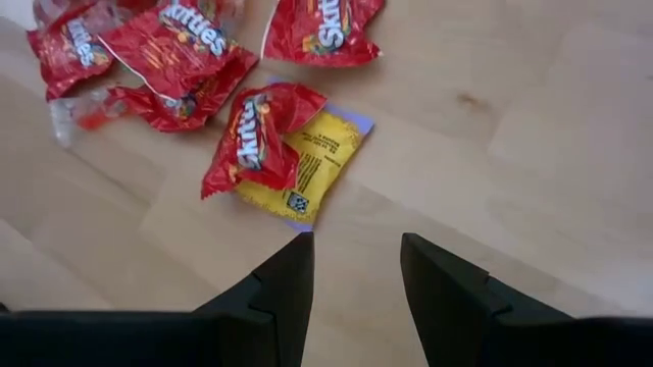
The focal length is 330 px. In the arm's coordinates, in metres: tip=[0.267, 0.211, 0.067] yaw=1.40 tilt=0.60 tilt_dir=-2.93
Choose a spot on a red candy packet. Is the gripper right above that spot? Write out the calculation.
Red candy packet: pixel (275, 108)
Where the gripper would land: (381, 243)
Error right in the picture ≈ -0.053 m
Error up in the picture ≈ 0.073 m
Picture right, in the arm's axes = (cos(yaw), sin(yaw)) = (cos(1.40), sin(1.40)) = (0.170, 0.985)
Picture up, in the arm's axes = (-sin(yaw), cos(yaw)) = (-0.985, 0.170)
Move = error right · picture right + error up · picture up = -0.053 · (0.170, 0.985) + 0.073 · (-0.985, 0.170) = (-0.081, -0.040) m
New position = tip + move = (0.267, 0.211) + (-0.081, -0.040) = (0.186, 0.171) m
Length of the move = √((-0.081)² + (-0.040)²) = 0.090 m
Lined up (within 0.02 m)? 0.090 ≥ 0.02, so no
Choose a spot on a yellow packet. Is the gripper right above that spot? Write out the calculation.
Yellow packet: pixel (328, 141)
Where the gripper would land: (381, 243)
Error right in the picture ≈ -0.028 m
Error up in the picture ≈ 0.058 m
Picture right, in the arm's axes = (cos(yaw), sin(yaw)) = (cos(1.40), sin(1.40)) = (0.170, 0.985)
Picture up, in the arm's axes = (-sin(yaw), cos(yaw)) = (-0.985, 0.170)
Move = error right · picture right + error up · picture up = -0.028 · (0.170, 0.985) + 0.058 · (-0.985, 0.170) = (-0.062, -0.018) m
New position = tip + move = (0.267, 0.211) + (-0.062, -0.018) = (0.205, 0.193) m
Length of the move = √((-0.062)² + (-0.018)²) = 0.065 m
Lined up (within 0.02 m)? 0.065 ≥ 0.02, so no
